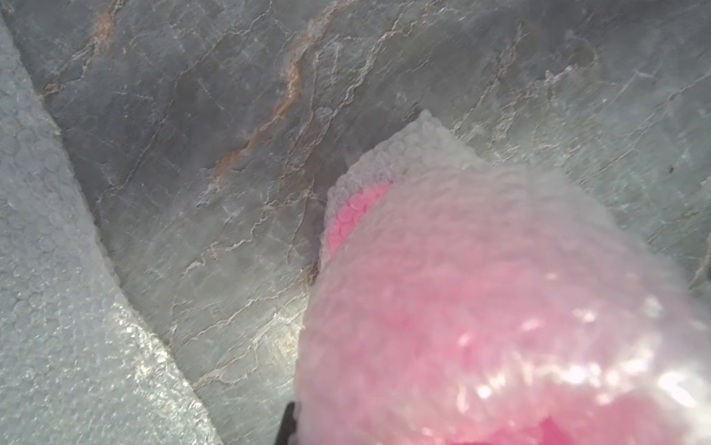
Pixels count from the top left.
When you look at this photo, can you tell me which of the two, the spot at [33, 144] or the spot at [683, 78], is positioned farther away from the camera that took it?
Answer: I think the spot at [683, 78].
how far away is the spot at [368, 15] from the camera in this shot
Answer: 212 millimeters or so.
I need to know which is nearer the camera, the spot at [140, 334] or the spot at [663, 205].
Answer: It looks like the spot at [140, 334] is nearer.
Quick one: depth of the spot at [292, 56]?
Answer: Maybe 206 millimeters.
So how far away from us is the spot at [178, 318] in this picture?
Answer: I'd estimate 214 millimeters.
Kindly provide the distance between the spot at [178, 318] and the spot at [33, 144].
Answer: I get 132 millimeters.
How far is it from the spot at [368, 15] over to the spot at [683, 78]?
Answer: Best guess: 209 millimeters.
